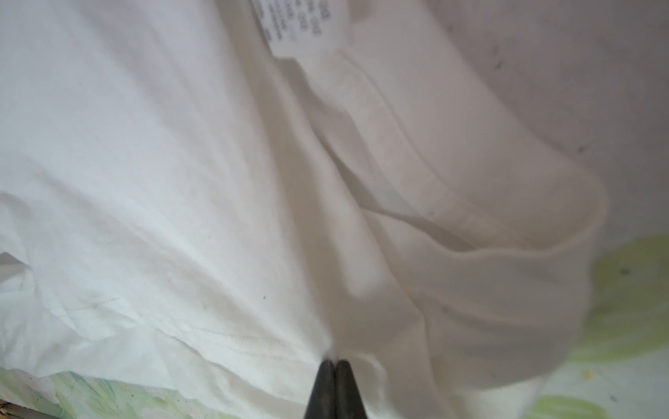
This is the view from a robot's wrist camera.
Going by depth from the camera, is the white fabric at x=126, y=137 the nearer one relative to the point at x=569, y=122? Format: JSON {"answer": false}
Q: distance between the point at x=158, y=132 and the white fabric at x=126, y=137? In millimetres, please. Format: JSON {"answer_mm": 15}
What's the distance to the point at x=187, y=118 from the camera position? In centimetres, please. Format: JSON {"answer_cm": 7.8}
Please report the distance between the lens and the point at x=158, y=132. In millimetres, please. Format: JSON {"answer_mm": 83}
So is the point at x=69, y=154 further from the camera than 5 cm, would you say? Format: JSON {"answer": true}
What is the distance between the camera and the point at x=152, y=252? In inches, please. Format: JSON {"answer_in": 4.2}
